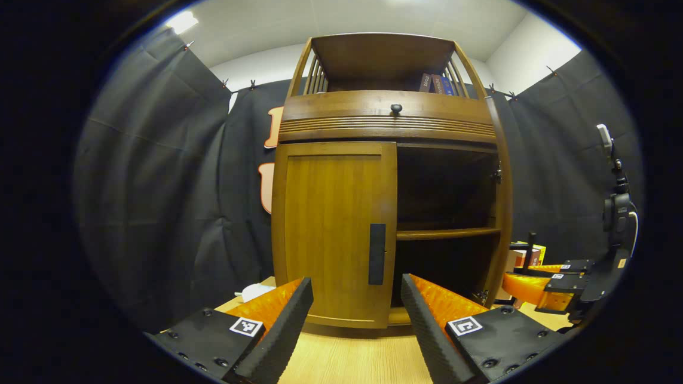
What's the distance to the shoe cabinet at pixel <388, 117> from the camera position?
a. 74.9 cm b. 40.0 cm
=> b
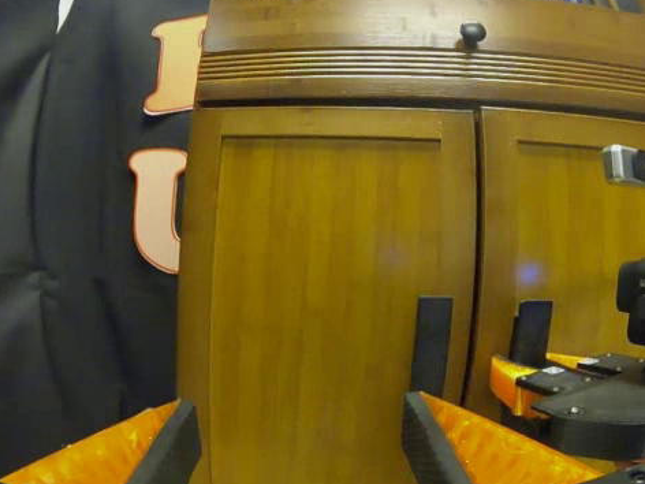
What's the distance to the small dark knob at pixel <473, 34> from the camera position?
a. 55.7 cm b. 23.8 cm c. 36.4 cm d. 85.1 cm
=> c
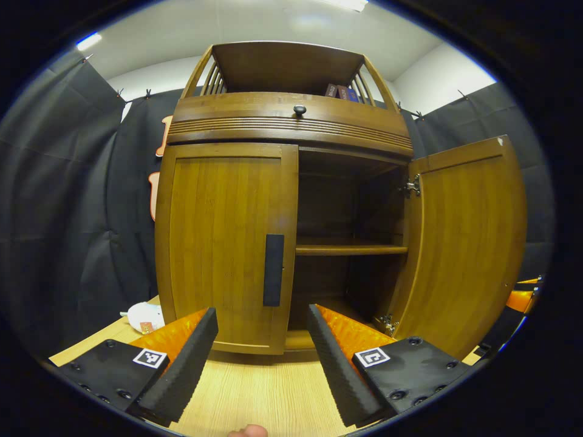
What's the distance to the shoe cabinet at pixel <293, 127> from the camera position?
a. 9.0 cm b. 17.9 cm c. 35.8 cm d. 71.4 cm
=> c
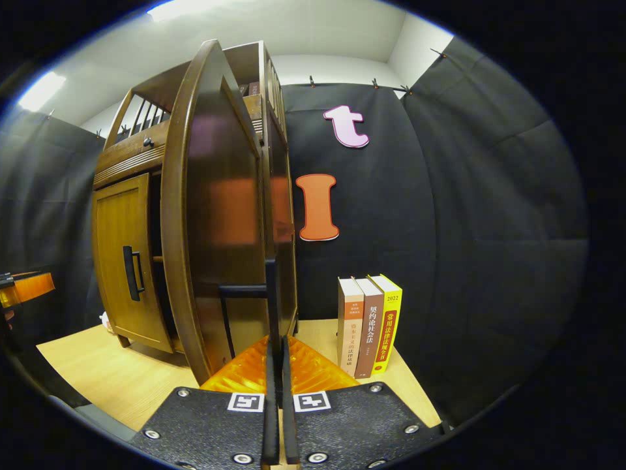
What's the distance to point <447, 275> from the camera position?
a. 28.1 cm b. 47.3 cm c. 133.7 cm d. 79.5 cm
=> d
